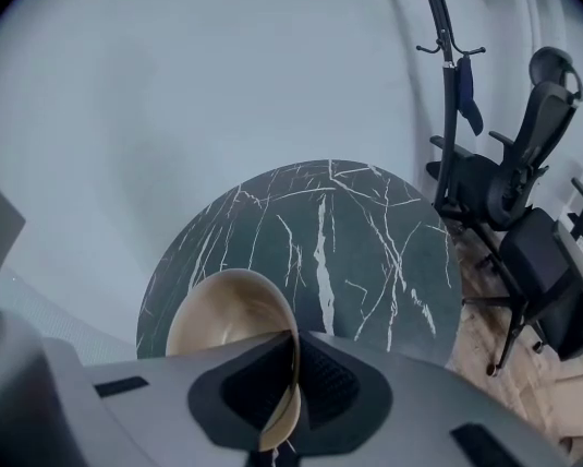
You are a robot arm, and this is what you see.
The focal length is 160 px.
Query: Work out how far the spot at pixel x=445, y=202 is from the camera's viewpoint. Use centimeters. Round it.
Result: about 73 centimeters
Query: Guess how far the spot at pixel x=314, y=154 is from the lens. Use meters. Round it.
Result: about 0.68 meters
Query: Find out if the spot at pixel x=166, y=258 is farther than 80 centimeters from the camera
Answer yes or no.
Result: no
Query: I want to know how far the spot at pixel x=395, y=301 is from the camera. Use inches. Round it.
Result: about 7 inches
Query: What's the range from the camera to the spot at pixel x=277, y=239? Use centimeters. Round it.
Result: about 35 centimeters
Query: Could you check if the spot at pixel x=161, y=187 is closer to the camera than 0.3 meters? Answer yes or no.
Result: no
